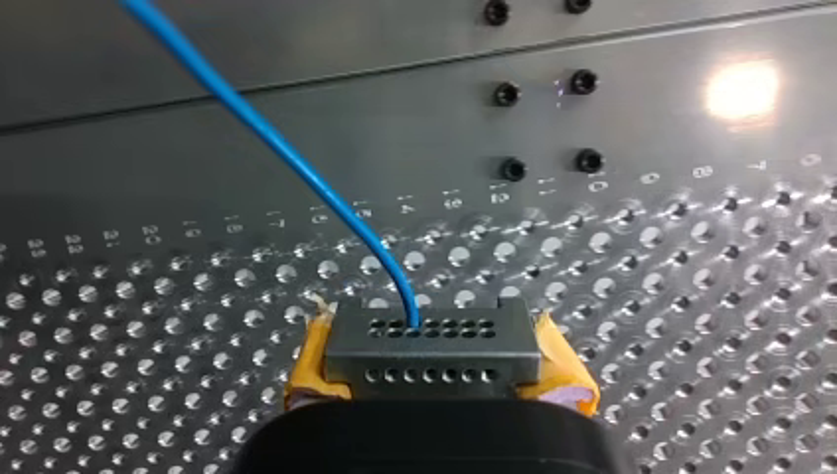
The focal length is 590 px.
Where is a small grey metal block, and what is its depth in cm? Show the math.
Position in the image: (468, 356)
Opposite edges: (326, 350), (537, 347)
Apparent span = √((537 − 326)² + (350 − 347)²) = 211 px
True span ≈ 3.9 cm
Depth = focal length × true span ÷ apparent span = 590 × 3.9 ÷ 211 = 10.9 cm
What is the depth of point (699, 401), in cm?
26.2
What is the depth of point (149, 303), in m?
0.284
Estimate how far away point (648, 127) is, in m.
0.235
